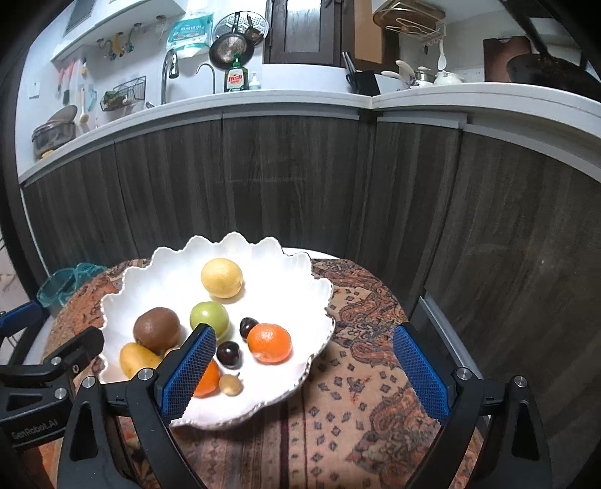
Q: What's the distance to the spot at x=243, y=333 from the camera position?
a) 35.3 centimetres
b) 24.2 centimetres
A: b)
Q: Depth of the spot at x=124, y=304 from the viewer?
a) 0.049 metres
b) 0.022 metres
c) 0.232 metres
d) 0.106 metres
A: c)
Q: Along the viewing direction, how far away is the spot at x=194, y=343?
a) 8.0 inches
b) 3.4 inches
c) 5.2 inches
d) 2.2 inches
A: b)
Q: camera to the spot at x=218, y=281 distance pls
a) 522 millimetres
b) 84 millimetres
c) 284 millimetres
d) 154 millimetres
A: c)
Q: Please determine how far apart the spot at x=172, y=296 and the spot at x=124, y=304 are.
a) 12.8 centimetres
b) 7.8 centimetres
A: b)
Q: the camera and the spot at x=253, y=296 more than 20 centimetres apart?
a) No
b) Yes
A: b)
